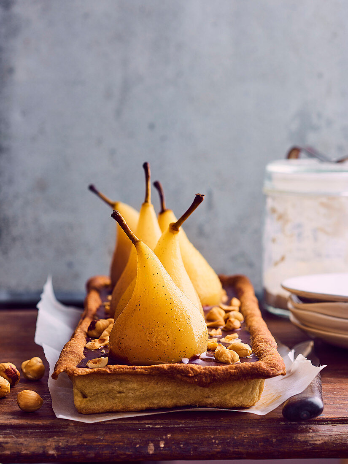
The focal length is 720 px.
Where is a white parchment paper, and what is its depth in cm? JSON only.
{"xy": [63, 395], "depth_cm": 45.4}
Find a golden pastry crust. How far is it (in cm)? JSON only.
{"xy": [180, 370], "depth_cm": 42.3}
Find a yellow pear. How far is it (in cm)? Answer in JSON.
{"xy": [146, 235], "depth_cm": 54.9}
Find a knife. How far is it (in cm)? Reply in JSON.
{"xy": [309, 395], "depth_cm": 43.1}
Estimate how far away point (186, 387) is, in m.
0.429
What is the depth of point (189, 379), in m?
0.422
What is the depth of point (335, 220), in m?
0.629
